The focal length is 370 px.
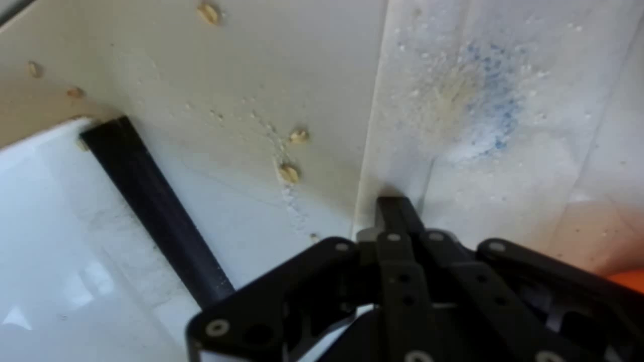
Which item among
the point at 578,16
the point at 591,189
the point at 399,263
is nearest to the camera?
the point at 399,263

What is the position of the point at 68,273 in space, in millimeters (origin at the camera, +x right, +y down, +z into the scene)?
(-125, 44, 180)

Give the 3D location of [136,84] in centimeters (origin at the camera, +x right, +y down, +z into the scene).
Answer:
(-7.7, -4.0, 15.0)

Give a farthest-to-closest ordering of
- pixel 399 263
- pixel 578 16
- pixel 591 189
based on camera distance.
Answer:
1. pixel 591 189
2. pixel 578 16
3. pixel 399 263

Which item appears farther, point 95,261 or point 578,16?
point 95,261

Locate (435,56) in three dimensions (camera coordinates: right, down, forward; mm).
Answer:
(44, -50, 147)

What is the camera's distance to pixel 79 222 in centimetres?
16.7

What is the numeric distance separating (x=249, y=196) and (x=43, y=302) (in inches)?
4.84

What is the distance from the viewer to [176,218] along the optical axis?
0.169m

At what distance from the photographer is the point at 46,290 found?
0.185 meters

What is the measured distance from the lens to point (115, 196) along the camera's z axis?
161mm

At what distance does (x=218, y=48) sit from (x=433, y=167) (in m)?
0.103

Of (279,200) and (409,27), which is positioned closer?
(409,27)

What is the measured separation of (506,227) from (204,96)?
150 millimetres

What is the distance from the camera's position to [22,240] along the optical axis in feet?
0.563

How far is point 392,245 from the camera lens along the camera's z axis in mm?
122

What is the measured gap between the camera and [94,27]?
14.3 centimetres

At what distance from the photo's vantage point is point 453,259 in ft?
0.373

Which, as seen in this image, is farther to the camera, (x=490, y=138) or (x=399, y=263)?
(x=490, y=138)

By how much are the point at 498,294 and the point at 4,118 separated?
19.8 centimetres

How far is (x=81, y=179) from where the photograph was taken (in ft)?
0.516

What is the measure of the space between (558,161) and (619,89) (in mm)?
36

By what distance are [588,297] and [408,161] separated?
0.084 metres
